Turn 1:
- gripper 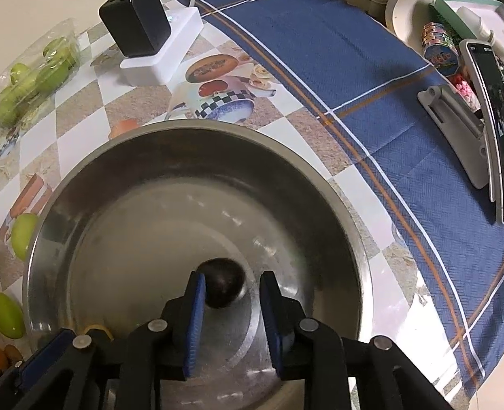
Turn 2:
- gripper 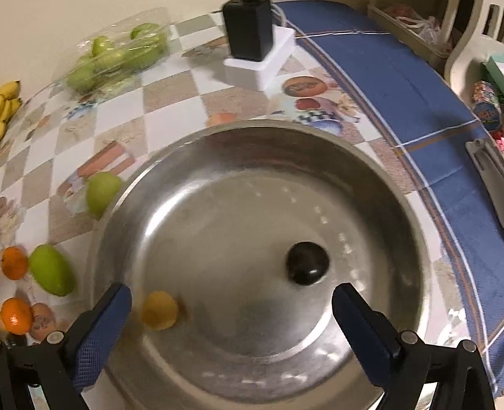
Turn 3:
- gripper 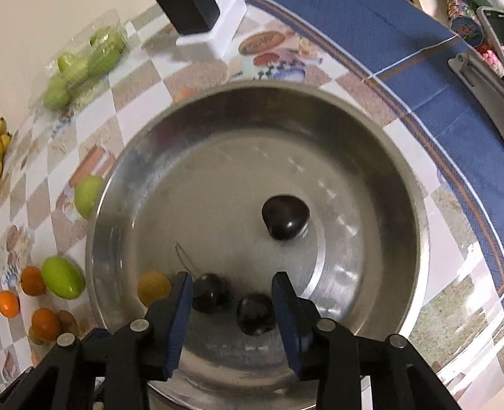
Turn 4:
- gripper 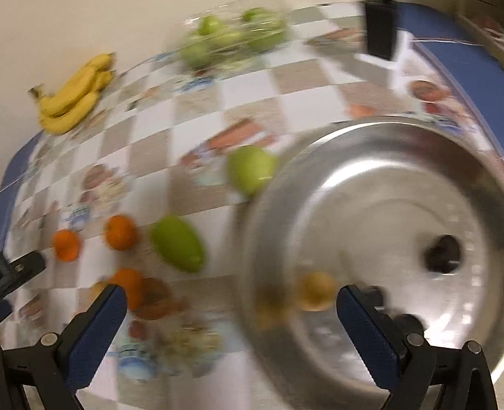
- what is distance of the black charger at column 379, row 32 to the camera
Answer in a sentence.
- The range from the camera to the black charger at column 379, row 32 is 182 millimetres.
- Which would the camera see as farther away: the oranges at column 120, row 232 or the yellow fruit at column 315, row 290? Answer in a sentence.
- Checking the oranges at column 120, row 232 against the yellow fruit at column 315, row 290, the farther from the camera turns out to be the oranges.
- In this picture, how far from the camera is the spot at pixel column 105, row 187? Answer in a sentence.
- From the viewpoint of this photo, the spot at pixel column 105, row 187 is 274 millimetres away.
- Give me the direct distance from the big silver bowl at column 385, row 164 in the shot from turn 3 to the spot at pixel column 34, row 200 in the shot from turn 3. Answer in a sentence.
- The distance from the big silver bowl at column 385, row 164 in the shot from turn 3 to the spot at pixel column 34, row 200 in the shot from turn 3 is 394 millimetres.
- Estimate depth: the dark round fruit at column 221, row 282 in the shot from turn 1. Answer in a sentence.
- The dark round fruit at column 221, row 282 in the shot from turn 1 lies at roughly 131 millimetres from the camera.
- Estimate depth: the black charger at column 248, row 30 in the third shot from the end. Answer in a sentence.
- The depth of the black charger at column 248, row 30 in the third shot from the end is 194 millimetres.
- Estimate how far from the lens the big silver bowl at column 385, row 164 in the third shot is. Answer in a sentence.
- The big silver bowl at column 385, row 164 in the third shot is at a depth of 135 millimetres.
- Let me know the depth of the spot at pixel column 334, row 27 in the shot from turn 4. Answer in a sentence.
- The estimated depth of the spot at pixel column 334, row 27 in the shot from turn 4 from the camera is 301 millimetres.
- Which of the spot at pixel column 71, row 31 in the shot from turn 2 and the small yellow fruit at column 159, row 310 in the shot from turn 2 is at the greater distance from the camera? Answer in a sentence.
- Checking the spot at pixel column 71, row 31 in the shot from turn 2 against the small yellow fruit at column 159, row 310 in the shot from turn 2, the farther from the camera turns out to be the spot at pixel column 71, row 31 in the shot from turn 2.
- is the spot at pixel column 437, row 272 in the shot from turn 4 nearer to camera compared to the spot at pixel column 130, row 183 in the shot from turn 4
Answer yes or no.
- yes
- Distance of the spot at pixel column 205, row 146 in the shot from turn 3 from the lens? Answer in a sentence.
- Seen from the camera, the spot at pixel column 205, row 146 in the shot from turn 3 lies at a depth of 194 millimetres.
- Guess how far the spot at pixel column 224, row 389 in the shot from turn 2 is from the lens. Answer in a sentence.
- Looking through the camera, the spot at pixel column 224, row 389 in the shot from turn 2 is about 133 millimetres away.
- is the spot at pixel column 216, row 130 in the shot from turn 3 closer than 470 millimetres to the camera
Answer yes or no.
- yes
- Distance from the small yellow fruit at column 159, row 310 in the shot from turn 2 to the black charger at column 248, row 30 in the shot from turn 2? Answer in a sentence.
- The distance of the black charger at column 248, row 30 in the shot from turn 2 from the small yellow fruit at column 159, row 310 in the shot from turn 2 is about 246 millimetres.
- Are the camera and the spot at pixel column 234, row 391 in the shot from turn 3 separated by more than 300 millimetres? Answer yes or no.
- no
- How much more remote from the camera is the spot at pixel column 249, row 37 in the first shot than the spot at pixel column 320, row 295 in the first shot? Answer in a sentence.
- From the viewpoint, the spot at pixel column 249, row 37 in the first shot is farther than the spot at pixel column 320, row 295 in the first shot by approximately 89 millimetres.
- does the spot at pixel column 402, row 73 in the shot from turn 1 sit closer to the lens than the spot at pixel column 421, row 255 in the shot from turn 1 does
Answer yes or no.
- no
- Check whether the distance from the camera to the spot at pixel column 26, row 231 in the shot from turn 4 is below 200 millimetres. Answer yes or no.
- no
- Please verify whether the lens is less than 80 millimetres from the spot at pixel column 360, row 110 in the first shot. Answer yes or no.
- no
